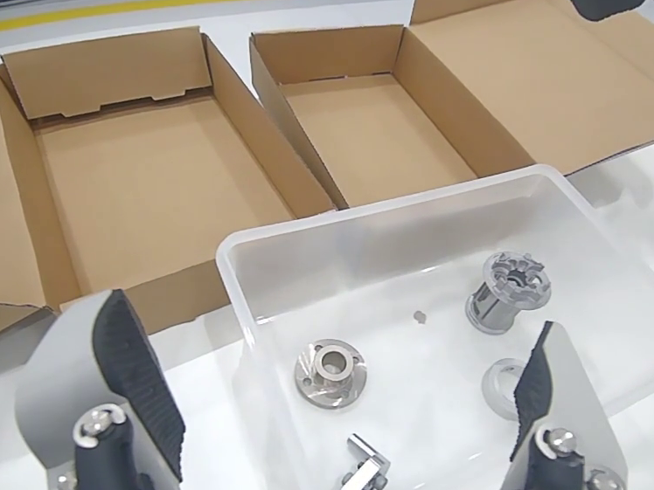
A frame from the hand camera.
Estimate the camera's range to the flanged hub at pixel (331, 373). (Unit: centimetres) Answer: 33.3 centimetres
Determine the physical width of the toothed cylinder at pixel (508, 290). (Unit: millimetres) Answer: 49 millimetres
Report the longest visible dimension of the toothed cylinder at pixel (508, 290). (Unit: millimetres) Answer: 75 millimetres
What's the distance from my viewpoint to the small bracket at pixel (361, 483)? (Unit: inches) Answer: 10.9 inches
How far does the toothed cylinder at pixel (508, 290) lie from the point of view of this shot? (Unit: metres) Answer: 0.336 metres
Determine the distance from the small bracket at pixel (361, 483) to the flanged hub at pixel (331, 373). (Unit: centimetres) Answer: 8.8 centimetres
